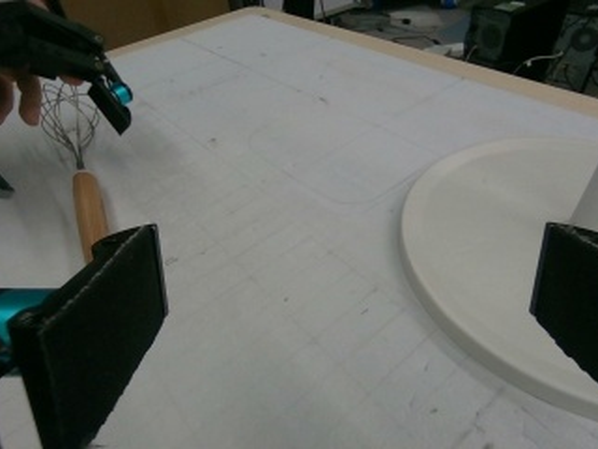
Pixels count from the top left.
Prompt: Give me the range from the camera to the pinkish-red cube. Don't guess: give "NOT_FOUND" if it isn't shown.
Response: NOT_FOUND

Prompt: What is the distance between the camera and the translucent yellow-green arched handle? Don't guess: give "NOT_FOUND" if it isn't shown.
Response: NOT_FOUND

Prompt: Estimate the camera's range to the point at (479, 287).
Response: about 8.1 inches

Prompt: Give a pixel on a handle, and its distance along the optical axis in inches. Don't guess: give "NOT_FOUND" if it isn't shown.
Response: (88, 214), 10.8 inches

